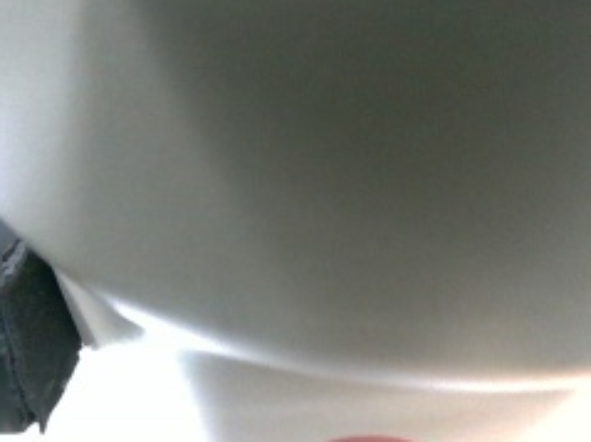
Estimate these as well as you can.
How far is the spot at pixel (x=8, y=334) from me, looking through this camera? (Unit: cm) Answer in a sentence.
From the lens, the spot at pixel (x=8, y=334) is about 7.5 centimeters away.
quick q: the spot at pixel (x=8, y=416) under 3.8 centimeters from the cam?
no
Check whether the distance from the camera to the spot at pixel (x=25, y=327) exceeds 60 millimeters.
yes
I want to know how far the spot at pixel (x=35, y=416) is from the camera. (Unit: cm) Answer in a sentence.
The distance between the lens and the spot at pixel (x=35, y=416) is 8.1 centimeters.
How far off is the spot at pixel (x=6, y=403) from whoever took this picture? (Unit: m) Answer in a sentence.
The depth of the spot at pixel (x=6, y=403) is 0.078 meters.
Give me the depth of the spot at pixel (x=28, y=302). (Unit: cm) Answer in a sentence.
From the viewpoint of this photo, the spot at pixel (x=28, y=302) is 7.8 centimeters away.
